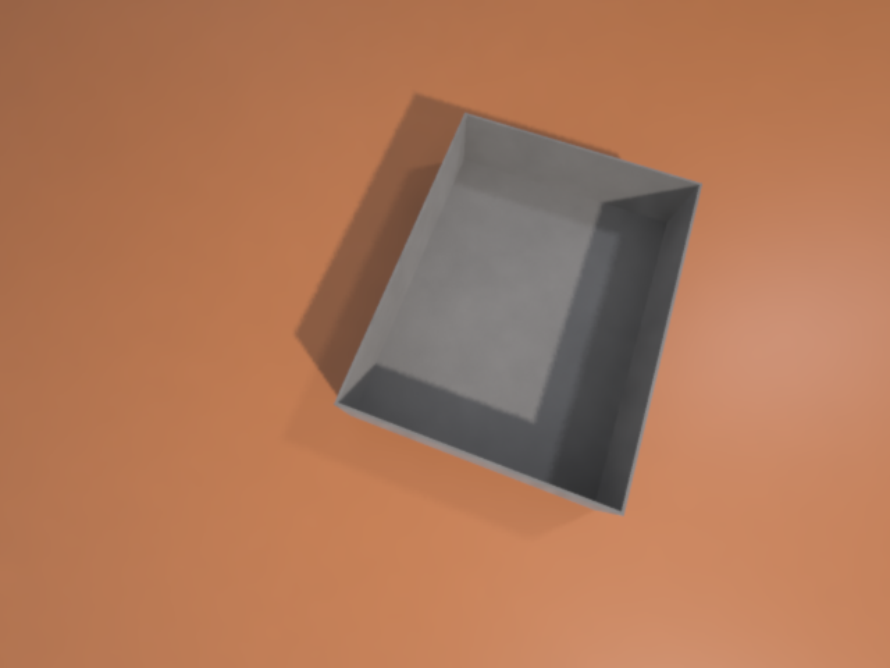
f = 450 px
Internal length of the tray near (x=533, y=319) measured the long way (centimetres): 19 cm
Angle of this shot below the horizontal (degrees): 72 deg
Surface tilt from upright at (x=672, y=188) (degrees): 0 deg
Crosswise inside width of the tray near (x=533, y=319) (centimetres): 15 cm
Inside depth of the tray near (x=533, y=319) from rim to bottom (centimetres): 4 cm
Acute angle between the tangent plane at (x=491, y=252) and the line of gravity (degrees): 90 deg
